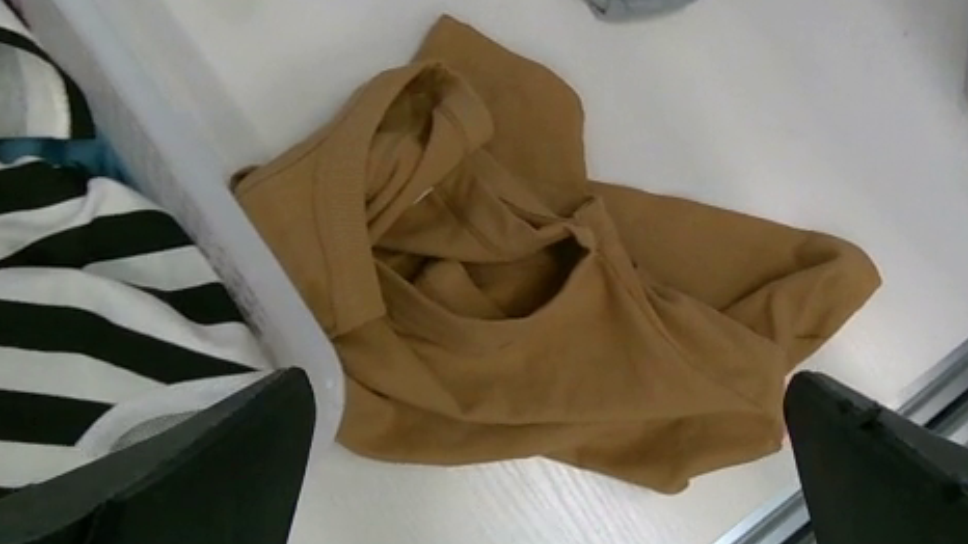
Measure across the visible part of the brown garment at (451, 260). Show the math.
Physical size ≈ 28.8 cm
Endpoints: (277, 160), (776, 447)
Size in the image = √((776 - 277)² + (447 - 160)²) = 576 px
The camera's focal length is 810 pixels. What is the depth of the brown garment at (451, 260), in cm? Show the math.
Distance from the camera = focal length · physical size / size in the image = 810 · 28.8 / 576 = 40.5 cm
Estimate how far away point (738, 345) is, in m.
0.424
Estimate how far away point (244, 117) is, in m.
0.440
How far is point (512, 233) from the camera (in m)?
0.395
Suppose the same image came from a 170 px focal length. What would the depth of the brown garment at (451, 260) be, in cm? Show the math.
Distance from the camera = focal length · physical size / size in the image = 170 · 28.8 / 576 = 8.5 cm
